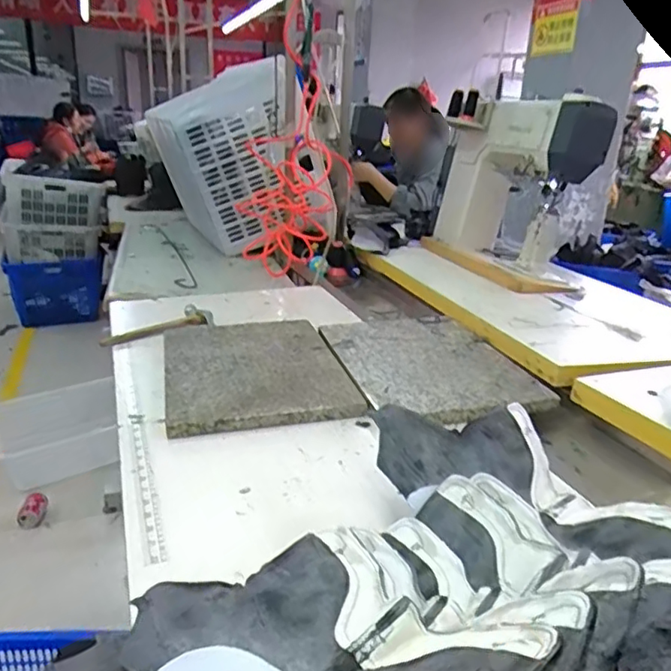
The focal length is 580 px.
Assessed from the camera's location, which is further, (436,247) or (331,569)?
(436,247)

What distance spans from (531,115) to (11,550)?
1762 millimetres

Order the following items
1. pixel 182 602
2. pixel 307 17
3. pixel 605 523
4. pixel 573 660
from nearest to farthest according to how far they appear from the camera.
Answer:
pixel 573 660
pixel 182 602
pixel 605 523
pixel 307 17

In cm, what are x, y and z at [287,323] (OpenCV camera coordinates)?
(-9.9, -2.4, 120.8)

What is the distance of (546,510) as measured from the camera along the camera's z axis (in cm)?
59.1

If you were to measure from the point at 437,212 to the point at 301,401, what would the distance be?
3.715ft

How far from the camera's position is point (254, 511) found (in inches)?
26.60

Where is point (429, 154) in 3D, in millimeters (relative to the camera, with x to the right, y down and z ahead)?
(365, -702, 2259)

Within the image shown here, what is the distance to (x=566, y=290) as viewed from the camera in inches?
54.65

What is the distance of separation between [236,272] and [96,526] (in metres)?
0.831

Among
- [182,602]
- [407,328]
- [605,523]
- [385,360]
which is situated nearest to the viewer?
[182,602]

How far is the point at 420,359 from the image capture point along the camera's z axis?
3.360 feet

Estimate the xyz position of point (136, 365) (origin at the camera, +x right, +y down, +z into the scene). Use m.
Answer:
(-0.350, 0.052, 1.023)

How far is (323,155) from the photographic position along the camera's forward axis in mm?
1749

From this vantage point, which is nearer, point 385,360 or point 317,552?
point 317,552

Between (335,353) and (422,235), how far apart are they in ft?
2.988

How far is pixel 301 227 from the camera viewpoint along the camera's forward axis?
176.4cm

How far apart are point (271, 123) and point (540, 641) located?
164.7 cm

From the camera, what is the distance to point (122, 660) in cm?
43.3

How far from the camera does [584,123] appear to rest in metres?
1.315

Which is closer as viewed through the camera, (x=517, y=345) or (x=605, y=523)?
(x=605, y=523)

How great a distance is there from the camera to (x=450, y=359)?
102.2 cm

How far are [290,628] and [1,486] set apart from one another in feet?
5.392
